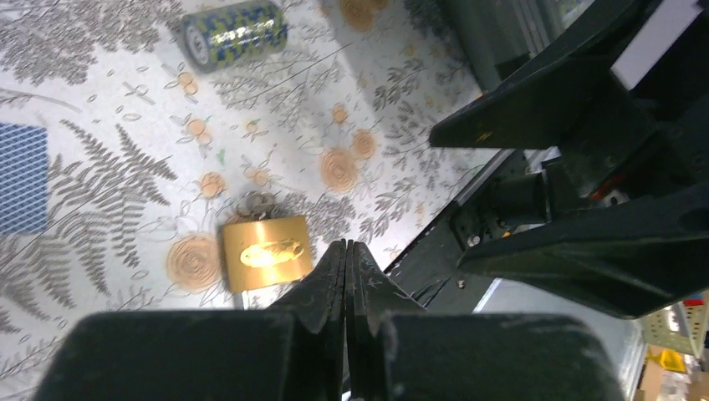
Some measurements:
the surface at (160,60) camera depth - 0.254 m
measured depth of the surface at (466,76) - 0.474 m
the surface at (160,60) to the surface at (79,52) dist - 0.046 m
depth to the surface at (79,52) - 0.227 m
nearer to lens (the surface at (488,291) / the surface at (45,68)) - The surface at (45,68)
less depth (the surface at (235,54) vs the surface at (580,91)) - The surface at (580,91)
